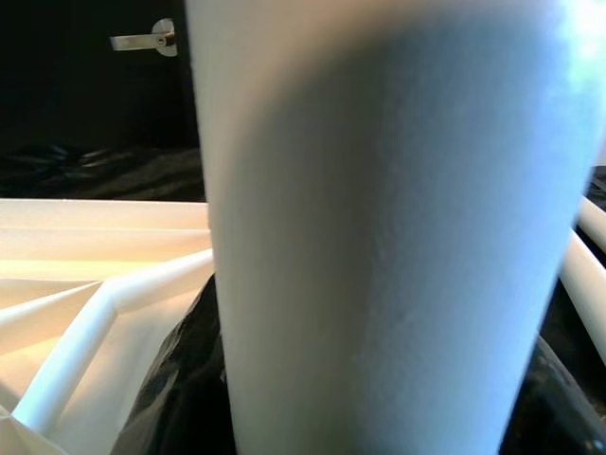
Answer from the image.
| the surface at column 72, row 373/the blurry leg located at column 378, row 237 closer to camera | The blurry leg located at column 378, row 237. |
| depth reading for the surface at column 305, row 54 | 47 millimetres. |
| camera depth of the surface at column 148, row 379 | 62 millimetres. |
